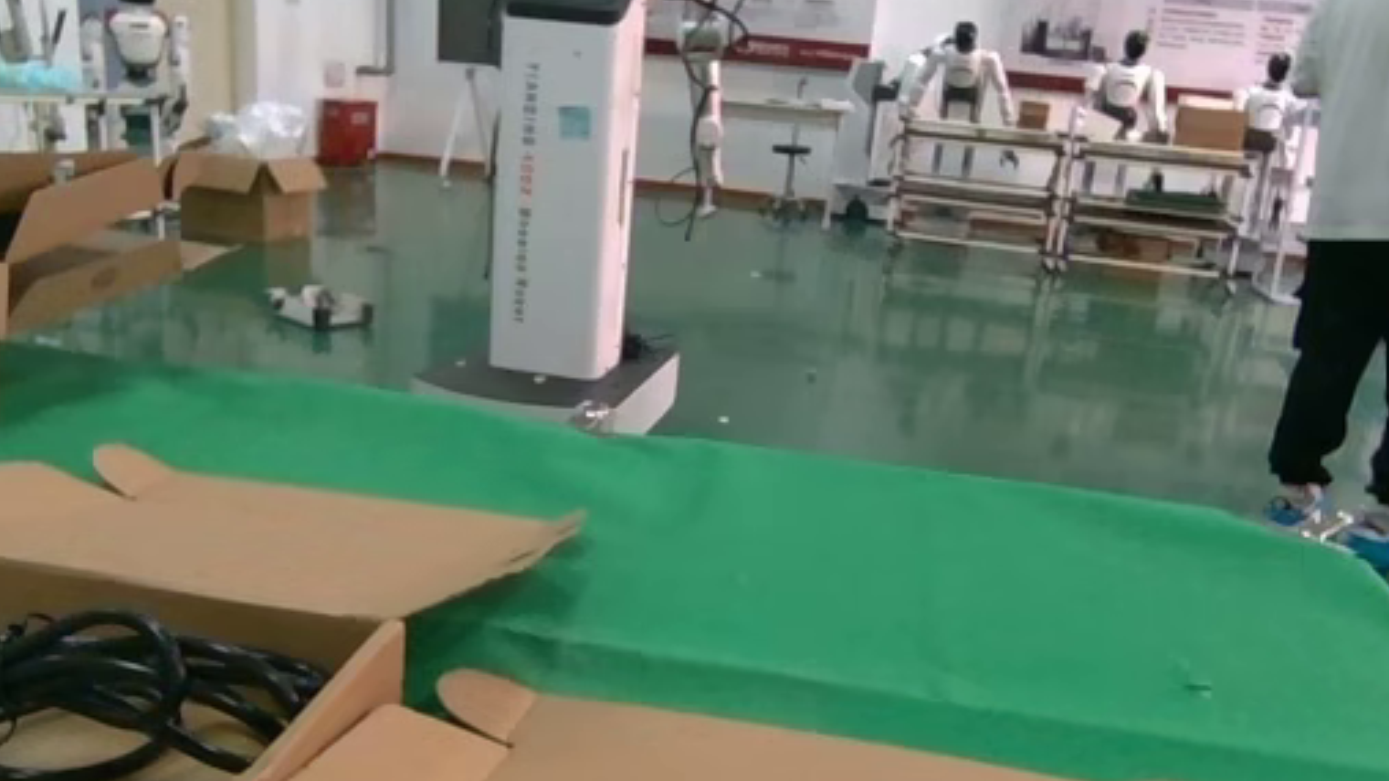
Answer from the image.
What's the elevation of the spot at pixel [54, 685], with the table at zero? 0.049 meters
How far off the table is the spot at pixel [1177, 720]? 0.000 meters
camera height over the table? 0.273 meters
